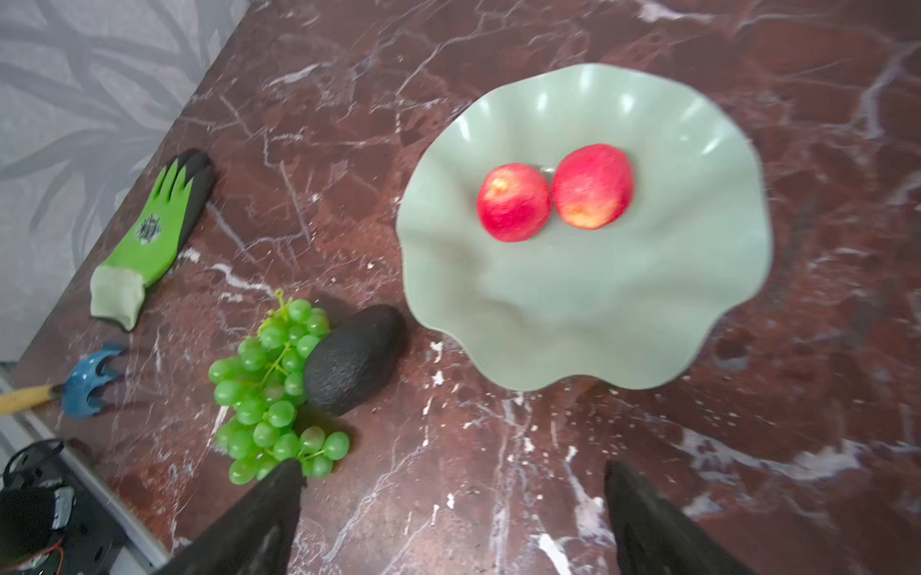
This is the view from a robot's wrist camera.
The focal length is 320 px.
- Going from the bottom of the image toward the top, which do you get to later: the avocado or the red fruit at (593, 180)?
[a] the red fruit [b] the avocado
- [a]
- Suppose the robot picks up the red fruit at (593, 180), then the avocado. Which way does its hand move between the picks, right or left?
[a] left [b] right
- [a]
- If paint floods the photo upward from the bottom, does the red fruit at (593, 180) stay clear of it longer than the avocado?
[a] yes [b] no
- [a]
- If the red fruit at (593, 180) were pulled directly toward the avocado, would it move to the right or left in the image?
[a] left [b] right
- [a]
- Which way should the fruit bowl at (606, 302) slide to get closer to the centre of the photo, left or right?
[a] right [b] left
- [b]
